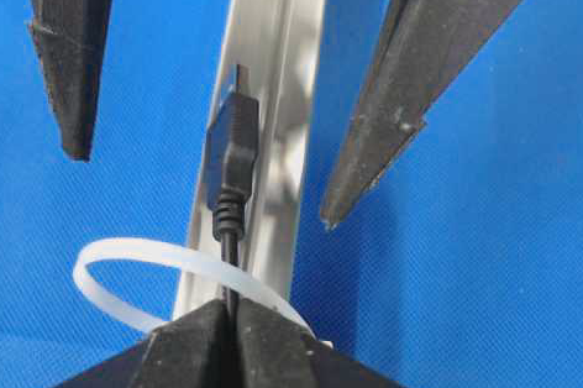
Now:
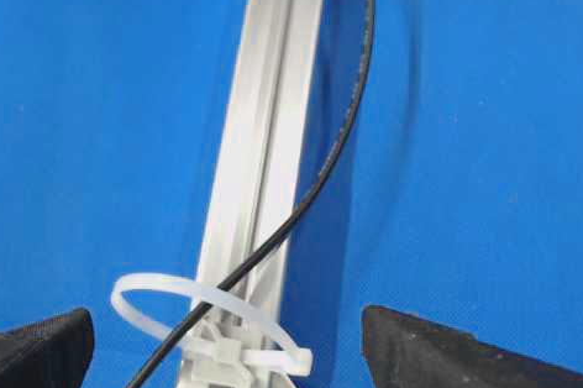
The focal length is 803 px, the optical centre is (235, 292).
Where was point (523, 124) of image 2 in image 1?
[568, 77]
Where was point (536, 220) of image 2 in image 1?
out of view
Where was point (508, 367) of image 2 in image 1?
on the gripper
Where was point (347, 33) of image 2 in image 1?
out of view
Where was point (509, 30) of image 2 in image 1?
out of view
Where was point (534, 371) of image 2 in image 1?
on the gripper
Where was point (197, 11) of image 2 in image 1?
out of view
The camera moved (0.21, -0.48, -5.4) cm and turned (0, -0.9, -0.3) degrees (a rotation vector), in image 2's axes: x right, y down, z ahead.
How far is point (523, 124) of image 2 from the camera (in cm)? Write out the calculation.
Match in image 1: (568, 77)
Lens distortion: small
Corrected for the turn = (568, 77) rotated by (0, 0.9, 0.3) degrees = (584, 77)
Parallax in x = 584 - 523 = 61 px
Pixels from centre = 584 - 235 = 349 px
Depth = (focal length * move right - pixels from centre * move ahead) / parallax = (803 * 0.21 - 349 * (-5.4)) / 61 = (168.63 - (-1884.6)) / 61 = 2053.23 / 61 = 33.7 cm
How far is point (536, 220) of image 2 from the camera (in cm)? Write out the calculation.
Match in image 1: out of view, so can't triangulate
Depth by eye: about 31.7 cm
